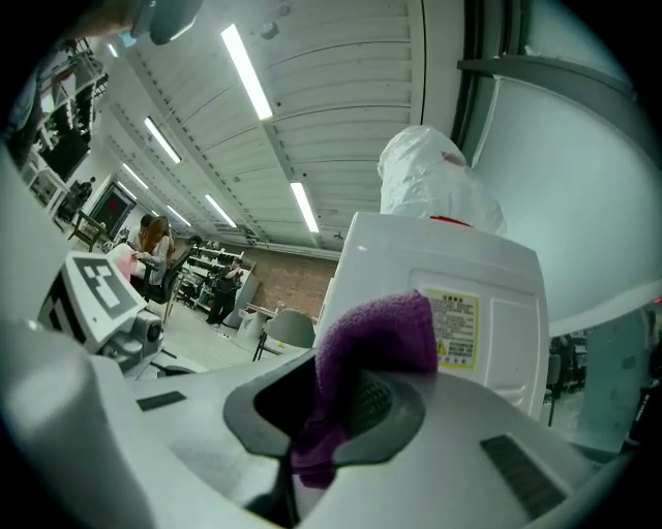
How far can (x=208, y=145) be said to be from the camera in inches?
75.83

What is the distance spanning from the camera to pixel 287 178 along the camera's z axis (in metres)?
2.261

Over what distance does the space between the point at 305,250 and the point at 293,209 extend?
1.154 m

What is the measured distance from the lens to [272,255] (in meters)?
4.359

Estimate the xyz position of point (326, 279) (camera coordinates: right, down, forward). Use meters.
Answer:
(-0.138, 0.216, 3.758)

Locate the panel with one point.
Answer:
(486, 289)

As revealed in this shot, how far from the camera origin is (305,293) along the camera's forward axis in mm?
3685

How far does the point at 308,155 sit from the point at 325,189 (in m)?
0.646

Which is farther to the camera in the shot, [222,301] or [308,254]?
[308,254]

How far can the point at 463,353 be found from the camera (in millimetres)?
104

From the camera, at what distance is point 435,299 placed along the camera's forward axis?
5.11 inches

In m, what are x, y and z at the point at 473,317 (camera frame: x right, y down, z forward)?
(0.133, 0.044, 0.115)

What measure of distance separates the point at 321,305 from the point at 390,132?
3312 millimetres

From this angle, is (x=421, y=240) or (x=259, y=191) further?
(x=259, y=191)

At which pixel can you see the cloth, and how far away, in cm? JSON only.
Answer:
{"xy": [372, 346], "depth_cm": 7.2}

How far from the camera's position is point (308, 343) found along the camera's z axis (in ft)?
3.740

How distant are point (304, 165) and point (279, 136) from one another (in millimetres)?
566

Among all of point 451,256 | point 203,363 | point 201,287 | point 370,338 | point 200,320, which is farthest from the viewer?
point 201,287

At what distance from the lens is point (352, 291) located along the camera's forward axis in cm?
14.8
